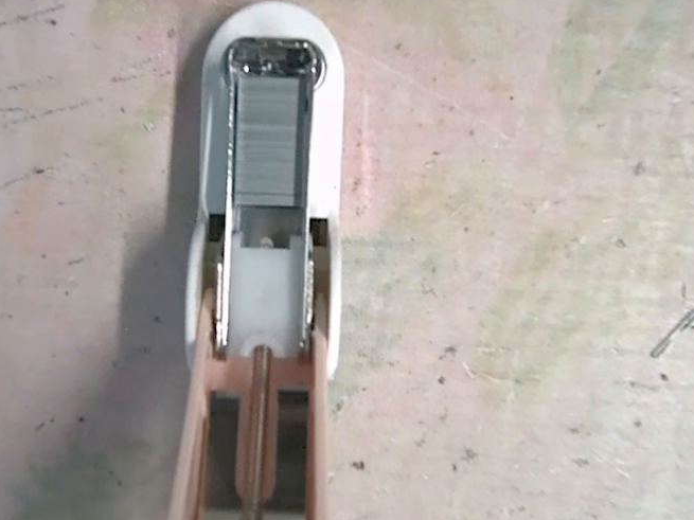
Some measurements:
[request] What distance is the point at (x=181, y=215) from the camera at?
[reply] 14.5 cm
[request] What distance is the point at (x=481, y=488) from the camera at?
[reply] 15.7 cm
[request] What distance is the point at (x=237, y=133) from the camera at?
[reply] 13.4 cm
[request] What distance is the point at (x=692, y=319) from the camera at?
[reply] 15.8 cm
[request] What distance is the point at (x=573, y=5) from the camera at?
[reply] 14.9 cm
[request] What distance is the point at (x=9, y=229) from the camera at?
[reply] 14.2 cm
